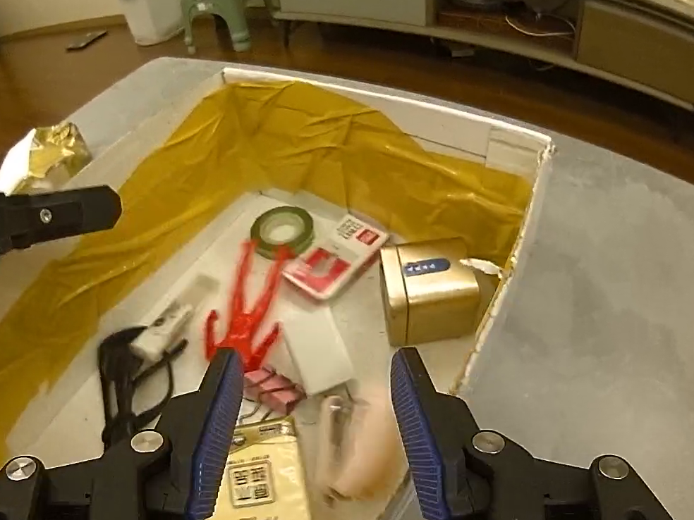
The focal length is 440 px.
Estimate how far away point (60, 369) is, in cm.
24.0
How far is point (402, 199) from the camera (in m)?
0.27
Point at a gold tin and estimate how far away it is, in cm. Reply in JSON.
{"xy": [432, 296], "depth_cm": 22.4}
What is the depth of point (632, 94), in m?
1.18
